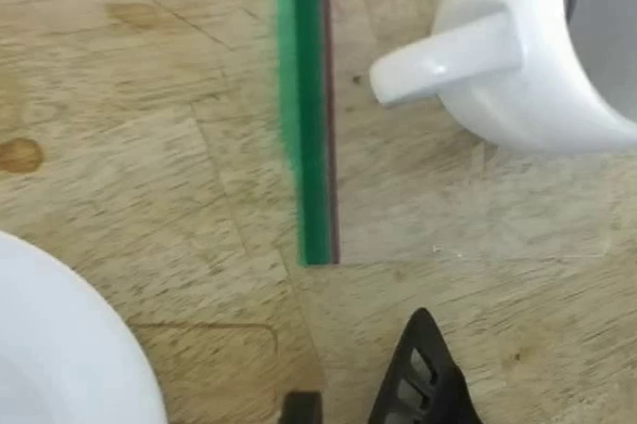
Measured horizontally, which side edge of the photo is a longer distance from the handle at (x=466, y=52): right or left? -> left
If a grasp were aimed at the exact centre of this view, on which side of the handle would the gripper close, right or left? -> left
